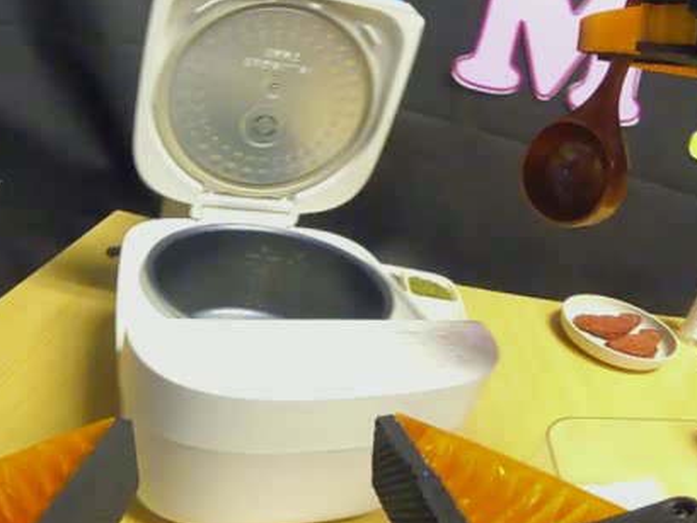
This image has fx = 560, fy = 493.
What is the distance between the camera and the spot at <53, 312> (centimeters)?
53.1 cm, roughly.

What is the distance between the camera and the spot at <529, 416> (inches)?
It's 22.6 in away.

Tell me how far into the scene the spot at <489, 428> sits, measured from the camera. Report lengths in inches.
21.3 in from the camera.

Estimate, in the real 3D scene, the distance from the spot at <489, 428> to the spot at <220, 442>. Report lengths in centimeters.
Close to 35.8 cm.

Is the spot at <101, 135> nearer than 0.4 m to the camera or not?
no

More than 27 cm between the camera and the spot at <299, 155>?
yes

